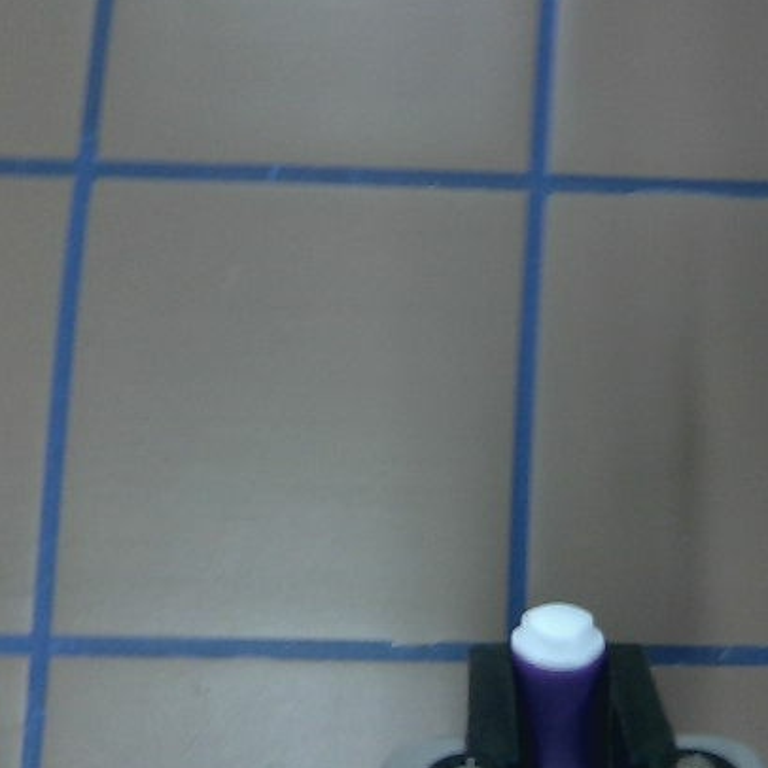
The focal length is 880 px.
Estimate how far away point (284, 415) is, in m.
0.456
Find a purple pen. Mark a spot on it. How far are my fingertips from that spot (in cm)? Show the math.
Where the fingertips would meet: at (555, 700), depth ~ 16.0 cm
Purple pen: at (555, 642), depth ~ 14.1 cm
Ahead = object depth - fingertip depth = 14.1 - 16.0 = -1.9 cm
Right of the fingertips ~ -0.2 cm
Down from the fingertips ~ -1.6 cm
Distance = sqrt(ahead**2 + right**2 + down**2) = sqrt((-1.9)**2 + (-0.2)**2 + (-1.6)**2) = 2.5 cm
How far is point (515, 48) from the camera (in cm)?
47.6
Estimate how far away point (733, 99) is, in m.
0.475
